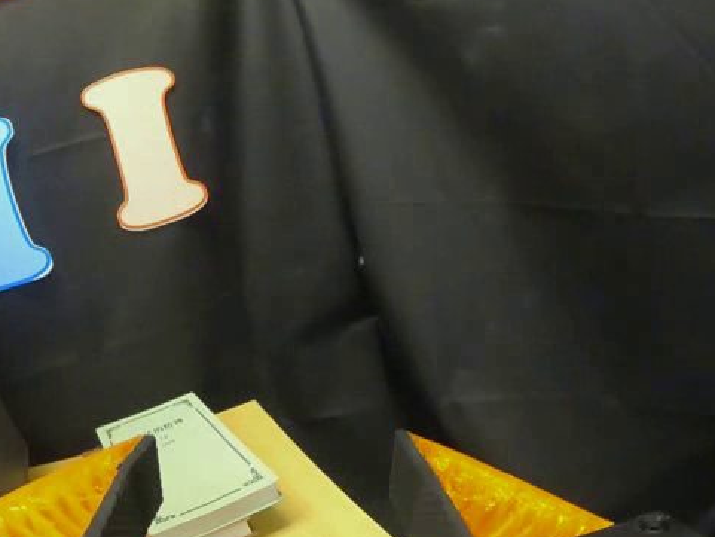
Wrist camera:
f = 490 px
(1) Estimate how far from the lens the spot at pixel [159, 325] is. Roughly is fine. Reply in plain English.
Solution: Looks like 78 centimeters.
(2) How much farther from the camera is the spot at pixel [512, 467] than the spot at pixel [455, 487]? Roughly is fine. Reply in plain English.
Solution: Around 62 centimeters deeper.
(3) Can you tell how far the spot at pixel [49, 26] is from the camera? Roughly is fine. Reply in plain English.
Solution: 58 centimeters.
(4) In the actual world, the spot at pixel [159, 325] is how far from the spot at pixel [512, 467]? Roughly is fine. Reply in plain English.
Solution: approx 69 centimeters
(5) How far does the spot at pixel [155, 432] lie from the point of view of this shot? Roughly is fine. Reply in plain English.
Solution: It's roughly 55 centimeters from the lens.
(6) Depth estimate for the spot at pixel [31, 299], please. Roughly is fine. Reply in plain English.
Solution: 62 centimeters from the camera.
(7) Looking at this photo, what's the depth of the spot at pixel [567, 143]? Roughly is fine. Reply in plain English.
Solution: Roughly 60 centimeters from the viewpoint.
